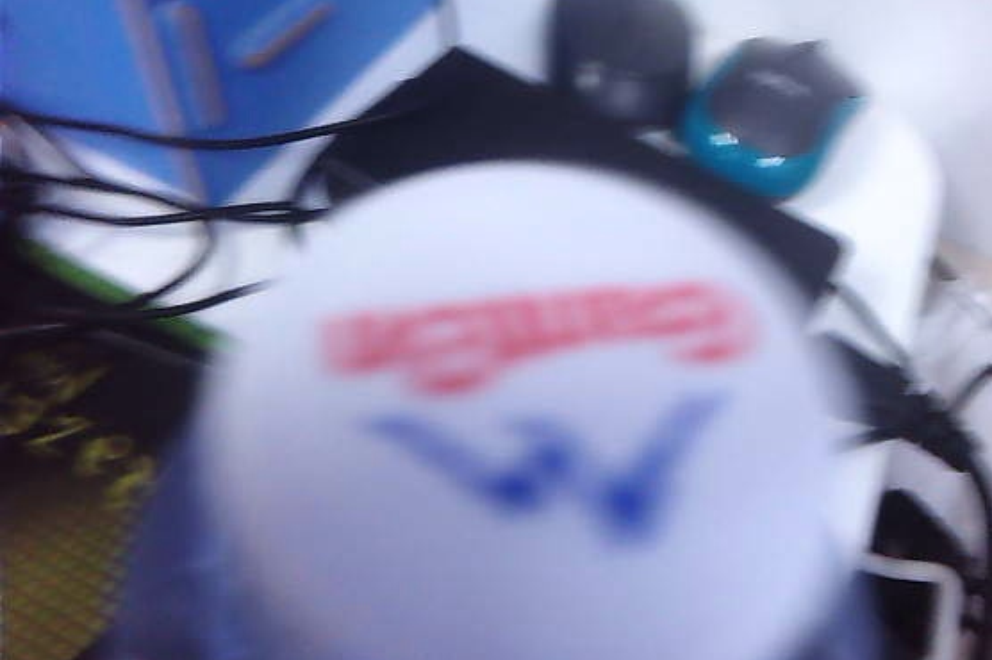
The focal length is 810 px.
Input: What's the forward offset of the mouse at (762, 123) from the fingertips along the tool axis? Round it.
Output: 22 cm
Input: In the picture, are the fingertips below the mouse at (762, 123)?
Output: Yes
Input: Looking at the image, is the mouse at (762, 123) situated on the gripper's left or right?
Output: Right
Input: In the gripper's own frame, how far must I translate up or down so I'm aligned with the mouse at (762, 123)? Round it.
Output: 3 cm down
